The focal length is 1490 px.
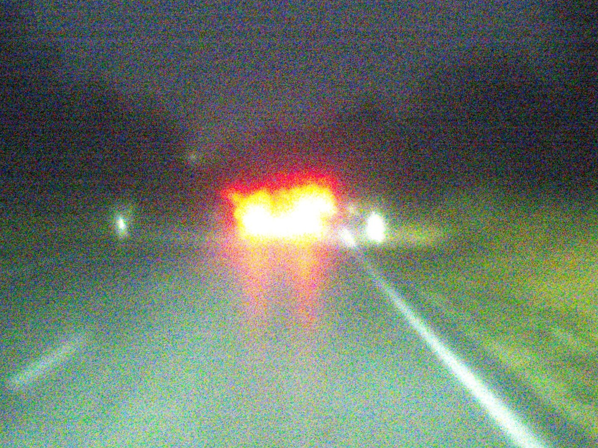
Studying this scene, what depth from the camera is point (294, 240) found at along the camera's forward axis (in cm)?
4020

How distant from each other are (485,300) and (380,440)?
532 inches

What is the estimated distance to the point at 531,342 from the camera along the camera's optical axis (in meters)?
15.8

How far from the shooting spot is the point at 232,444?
361 inches

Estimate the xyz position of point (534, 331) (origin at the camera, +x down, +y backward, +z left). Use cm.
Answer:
(128, -1769, -281)

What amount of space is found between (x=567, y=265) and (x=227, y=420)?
723 inches

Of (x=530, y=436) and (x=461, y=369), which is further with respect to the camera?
(x=461, y=369)

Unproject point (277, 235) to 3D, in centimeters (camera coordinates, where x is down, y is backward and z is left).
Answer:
(30, -4021, 57)

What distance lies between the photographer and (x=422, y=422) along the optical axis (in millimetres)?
10221

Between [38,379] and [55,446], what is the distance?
3.42 m

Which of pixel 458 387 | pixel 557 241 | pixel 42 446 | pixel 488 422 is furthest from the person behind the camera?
pixel 557 241

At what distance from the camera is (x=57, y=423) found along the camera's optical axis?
9897mm

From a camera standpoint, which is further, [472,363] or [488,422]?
[472,363]

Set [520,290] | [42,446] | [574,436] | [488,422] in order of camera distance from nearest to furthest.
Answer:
[42,446] → [574,436] → [488,422] → [520,290]

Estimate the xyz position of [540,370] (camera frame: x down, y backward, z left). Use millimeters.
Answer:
(1309, -13380, -2174)

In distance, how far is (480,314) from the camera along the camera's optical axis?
19.0 m

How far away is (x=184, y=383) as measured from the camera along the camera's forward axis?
1219 centimetres

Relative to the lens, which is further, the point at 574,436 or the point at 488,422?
the point at 488,422

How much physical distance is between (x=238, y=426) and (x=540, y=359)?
15.3 ft

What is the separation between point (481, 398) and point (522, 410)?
808mm

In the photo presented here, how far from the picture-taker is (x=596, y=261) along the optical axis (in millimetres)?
26607

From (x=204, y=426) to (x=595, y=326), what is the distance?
997 cm

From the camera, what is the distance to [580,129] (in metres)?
38.8
